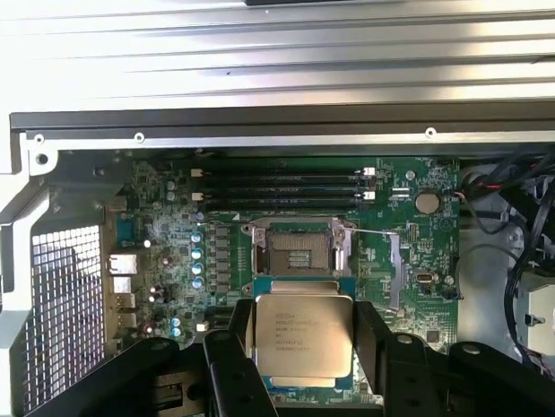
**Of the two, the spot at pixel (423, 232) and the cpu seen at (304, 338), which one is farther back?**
the spot at pixel (423, 232)

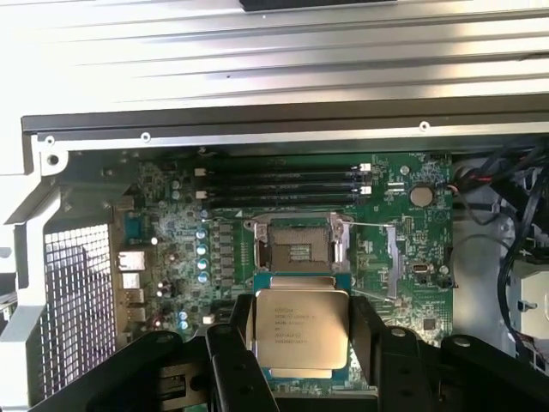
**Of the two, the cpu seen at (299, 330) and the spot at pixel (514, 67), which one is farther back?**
the spot at pixel (514, 67)

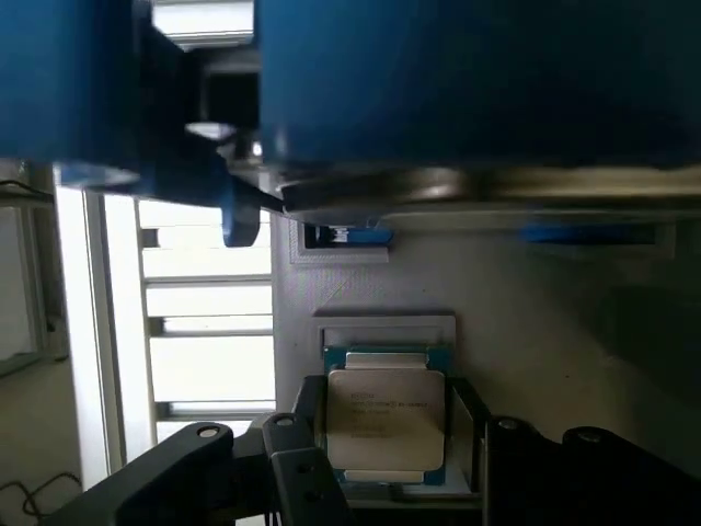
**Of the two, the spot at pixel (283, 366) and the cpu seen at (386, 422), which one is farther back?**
the spot at pixel (283, 366)

